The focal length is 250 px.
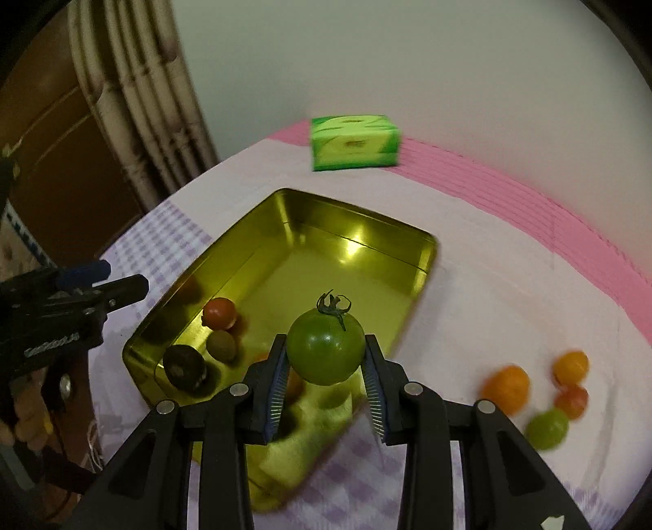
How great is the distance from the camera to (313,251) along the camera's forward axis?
0.257 meters

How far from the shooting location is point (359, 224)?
0.769 ft

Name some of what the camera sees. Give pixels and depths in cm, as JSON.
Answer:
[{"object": "tin", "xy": [326, 253], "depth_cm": 25.3}, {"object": "green tomato", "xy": [326, 351], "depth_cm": 9.9}]

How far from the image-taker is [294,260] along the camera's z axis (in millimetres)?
252

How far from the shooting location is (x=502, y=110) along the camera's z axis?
257mm

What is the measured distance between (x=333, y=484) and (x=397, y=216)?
275mm

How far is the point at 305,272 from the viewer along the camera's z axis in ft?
0.794

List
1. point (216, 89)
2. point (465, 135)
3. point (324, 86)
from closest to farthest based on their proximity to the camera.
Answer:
point (465, 135) → point (324, 86) → point (216, 89)

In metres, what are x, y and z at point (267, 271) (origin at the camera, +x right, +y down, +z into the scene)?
(-0.057, -0.005, 0.248)

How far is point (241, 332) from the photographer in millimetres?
210

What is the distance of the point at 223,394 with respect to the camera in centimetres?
7.3

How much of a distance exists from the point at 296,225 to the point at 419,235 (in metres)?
0.142

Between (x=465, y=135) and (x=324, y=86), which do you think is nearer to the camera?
(x=465, y=135)

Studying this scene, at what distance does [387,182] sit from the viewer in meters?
0.329

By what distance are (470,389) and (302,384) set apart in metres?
0.132

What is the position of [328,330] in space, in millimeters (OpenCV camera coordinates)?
(1, 22, 102)

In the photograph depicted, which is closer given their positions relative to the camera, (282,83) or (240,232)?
(240,232)

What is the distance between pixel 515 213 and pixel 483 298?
0.560ft
